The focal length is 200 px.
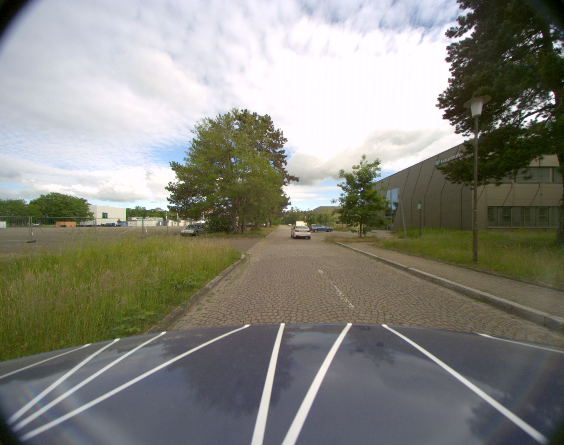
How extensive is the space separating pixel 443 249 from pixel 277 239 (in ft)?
47.1

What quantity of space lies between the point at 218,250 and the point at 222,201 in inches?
574

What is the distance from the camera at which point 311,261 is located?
8.66 m

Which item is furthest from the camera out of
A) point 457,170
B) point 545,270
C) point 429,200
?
point 429,200

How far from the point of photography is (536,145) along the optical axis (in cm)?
713

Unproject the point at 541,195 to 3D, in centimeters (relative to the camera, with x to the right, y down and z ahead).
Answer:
(2609, -293, 2002)

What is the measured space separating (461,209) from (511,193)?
4.41 meters

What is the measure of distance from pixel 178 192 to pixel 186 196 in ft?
3.21

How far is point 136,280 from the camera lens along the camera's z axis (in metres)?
3.66

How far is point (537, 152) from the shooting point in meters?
7.09

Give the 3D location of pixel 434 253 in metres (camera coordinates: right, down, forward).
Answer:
(6.64, 1.28, 8.66)

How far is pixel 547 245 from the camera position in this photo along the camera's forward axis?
10621 mm

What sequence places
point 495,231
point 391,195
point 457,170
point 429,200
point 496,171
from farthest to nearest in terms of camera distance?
1. point 391,195
2. point 429,200
3. point 495,231
4. point 457,170
5. point 496,171

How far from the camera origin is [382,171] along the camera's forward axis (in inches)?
705

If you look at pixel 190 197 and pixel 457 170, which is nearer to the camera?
pixel 457 170

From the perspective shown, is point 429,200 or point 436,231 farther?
point 429,200

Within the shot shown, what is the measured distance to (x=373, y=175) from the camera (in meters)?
17.0

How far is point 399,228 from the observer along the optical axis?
28058 millimetres

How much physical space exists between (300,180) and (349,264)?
27.8 meters

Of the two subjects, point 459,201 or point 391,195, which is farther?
point 391,195

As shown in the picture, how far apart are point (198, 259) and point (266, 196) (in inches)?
626

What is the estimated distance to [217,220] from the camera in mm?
22081

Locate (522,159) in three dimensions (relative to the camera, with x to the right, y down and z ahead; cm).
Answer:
(931, -255, 769)
